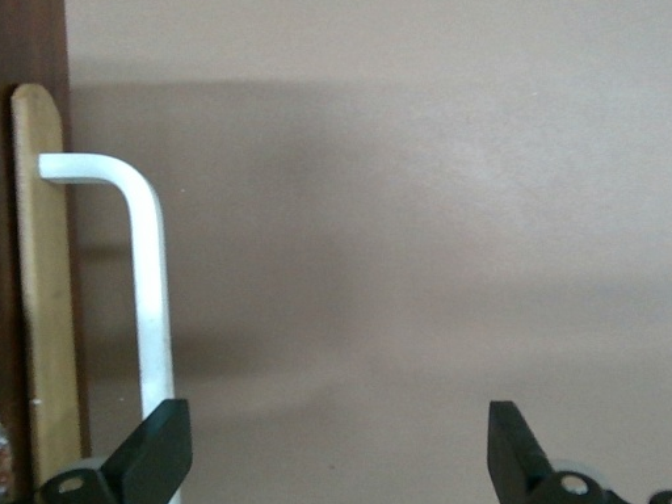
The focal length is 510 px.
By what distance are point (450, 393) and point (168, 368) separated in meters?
0.201

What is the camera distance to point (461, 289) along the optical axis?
31.2cm

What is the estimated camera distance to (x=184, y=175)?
0.302 meters

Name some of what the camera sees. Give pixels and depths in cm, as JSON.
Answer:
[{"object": "handle", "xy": [146, 295], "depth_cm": 15.6}]

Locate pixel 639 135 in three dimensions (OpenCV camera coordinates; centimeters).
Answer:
(20.2, -7.7, 32.2)

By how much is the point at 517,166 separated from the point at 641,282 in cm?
11.4

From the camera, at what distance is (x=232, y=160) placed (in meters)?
0.304

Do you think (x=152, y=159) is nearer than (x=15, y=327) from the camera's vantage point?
No

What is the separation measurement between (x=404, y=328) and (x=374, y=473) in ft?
0.291

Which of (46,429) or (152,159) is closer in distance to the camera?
(46,429)

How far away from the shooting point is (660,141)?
0.323 meters

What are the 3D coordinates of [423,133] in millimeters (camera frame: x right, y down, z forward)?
(54, -74, 312)

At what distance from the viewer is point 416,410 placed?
0.308 meters

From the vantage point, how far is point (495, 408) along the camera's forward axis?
0.496ft

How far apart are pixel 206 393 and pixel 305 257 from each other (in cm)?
9.6

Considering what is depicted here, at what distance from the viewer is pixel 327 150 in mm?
308

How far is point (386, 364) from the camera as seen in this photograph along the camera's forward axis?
1.009ft

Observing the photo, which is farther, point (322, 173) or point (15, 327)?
point (322, 173)
